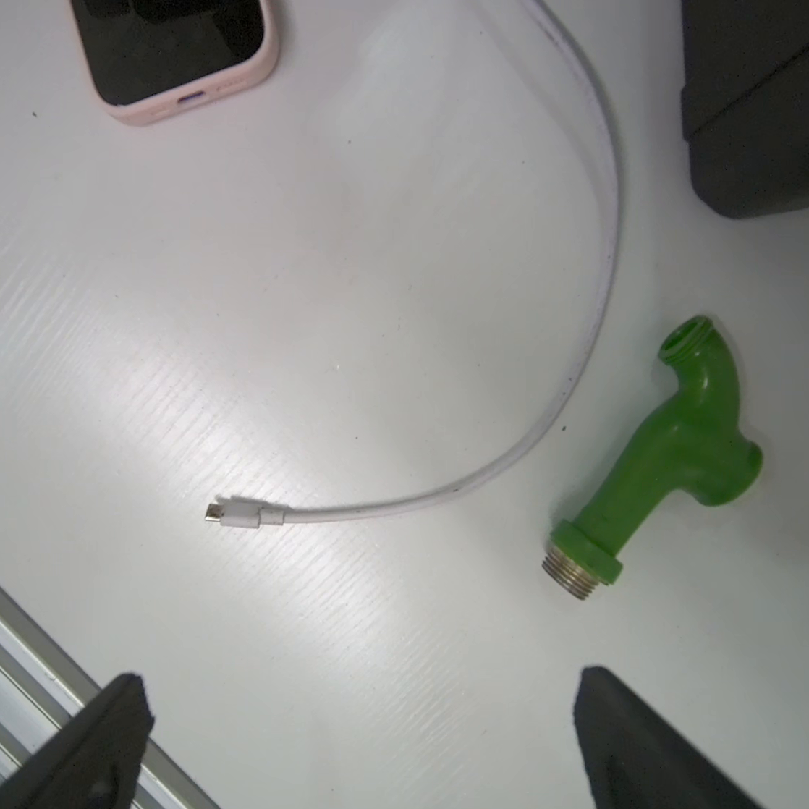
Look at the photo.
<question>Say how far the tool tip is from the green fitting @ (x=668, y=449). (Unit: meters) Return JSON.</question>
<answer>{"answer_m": 0.147}</answer>
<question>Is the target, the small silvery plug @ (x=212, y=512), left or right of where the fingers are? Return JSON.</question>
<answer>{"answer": "left"}</answer>
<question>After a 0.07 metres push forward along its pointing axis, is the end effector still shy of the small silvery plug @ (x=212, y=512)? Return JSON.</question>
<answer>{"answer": true}</answer>
